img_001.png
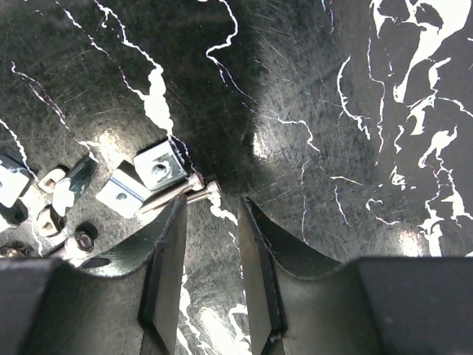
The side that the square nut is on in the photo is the left.
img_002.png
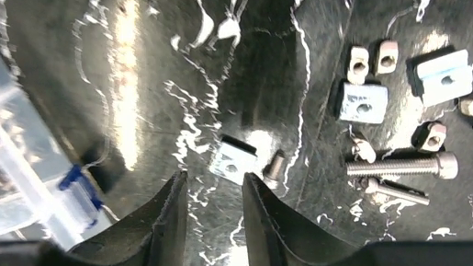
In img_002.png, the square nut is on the right.
